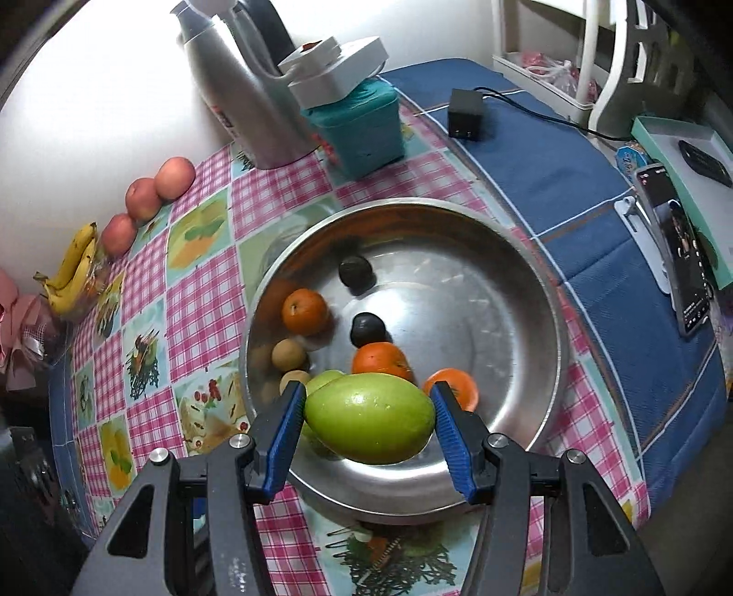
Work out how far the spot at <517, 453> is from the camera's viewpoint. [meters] Approx. 0.07 metres
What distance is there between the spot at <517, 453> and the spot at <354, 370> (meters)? Approx. 0.12 metres
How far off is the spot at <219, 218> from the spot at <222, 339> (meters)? Approx. 0.16 metres
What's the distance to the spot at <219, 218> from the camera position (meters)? Approx. 0.30 metres
